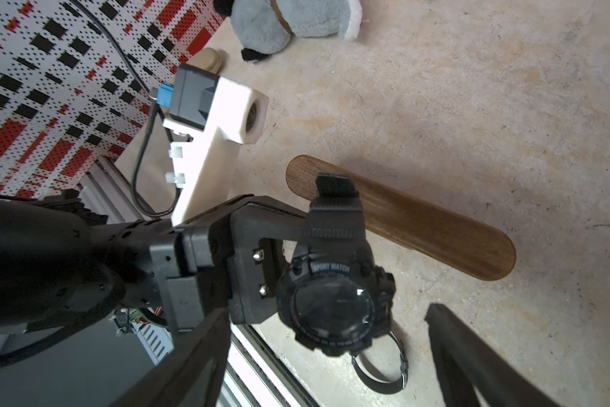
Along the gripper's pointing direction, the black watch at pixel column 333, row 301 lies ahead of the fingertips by 7 mm.
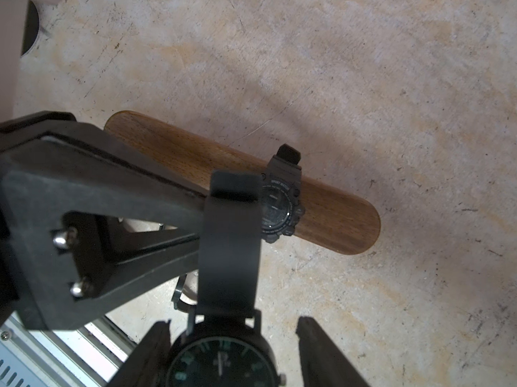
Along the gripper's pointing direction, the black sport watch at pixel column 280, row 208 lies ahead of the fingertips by 107 mm.
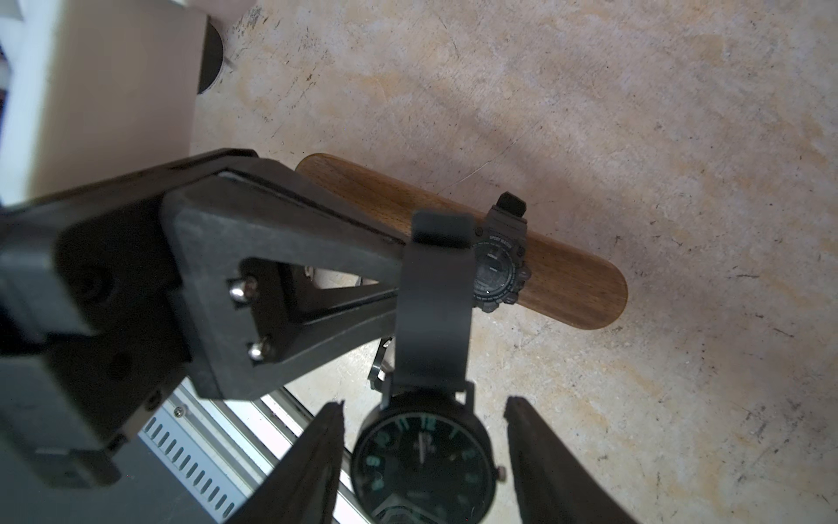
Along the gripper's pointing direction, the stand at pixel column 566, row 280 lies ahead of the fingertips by 113 mm.
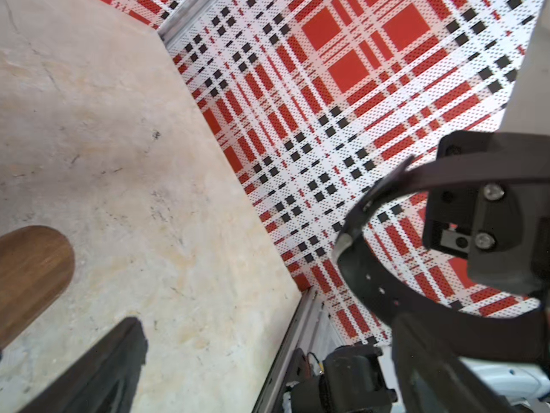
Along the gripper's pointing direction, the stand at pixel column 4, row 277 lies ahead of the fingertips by 57 mm.
